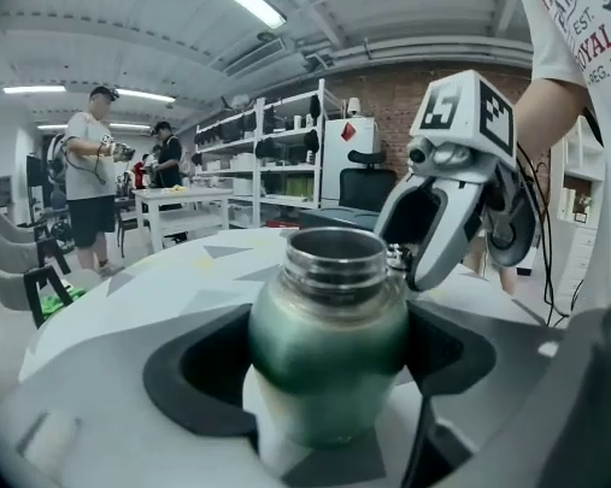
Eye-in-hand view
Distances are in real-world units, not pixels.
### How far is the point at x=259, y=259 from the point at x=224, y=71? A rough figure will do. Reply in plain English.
Around 139 inches.

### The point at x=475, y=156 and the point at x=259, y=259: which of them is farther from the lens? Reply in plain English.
I'd go with the point at x=259, y=259.

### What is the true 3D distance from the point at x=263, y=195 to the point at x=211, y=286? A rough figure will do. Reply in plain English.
About 99 inches.

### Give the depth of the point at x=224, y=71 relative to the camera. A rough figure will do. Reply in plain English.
I'd say 82 inches.

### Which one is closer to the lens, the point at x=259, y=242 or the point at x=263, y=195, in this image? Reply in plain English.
The point at x=259, y=242, by the look of it.

